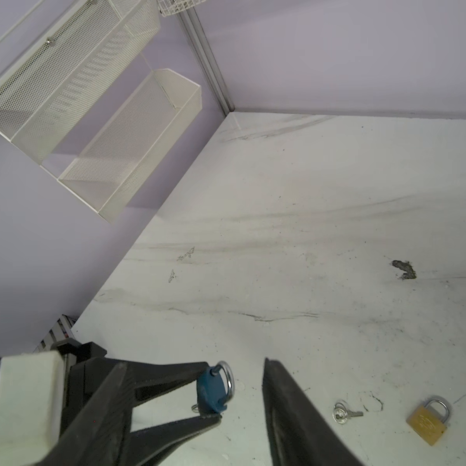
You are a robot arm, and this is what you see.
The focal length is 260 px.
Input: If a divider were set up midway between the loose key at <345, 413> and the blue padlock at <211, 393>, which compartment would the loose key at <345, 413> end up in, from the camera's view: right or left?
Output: Right
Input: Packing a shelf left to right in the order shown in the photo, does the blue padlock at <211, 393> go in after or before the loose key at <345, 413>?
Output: Before
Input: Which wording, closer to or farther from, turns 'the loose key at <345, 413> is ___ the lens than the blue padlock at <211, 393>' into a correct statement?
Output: Farther from
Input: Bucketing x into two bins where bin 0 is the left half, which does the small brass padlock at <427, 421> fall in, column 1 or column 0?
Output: Column 1
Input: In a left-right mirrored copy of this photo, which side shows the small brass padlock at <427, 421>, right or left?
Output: Left
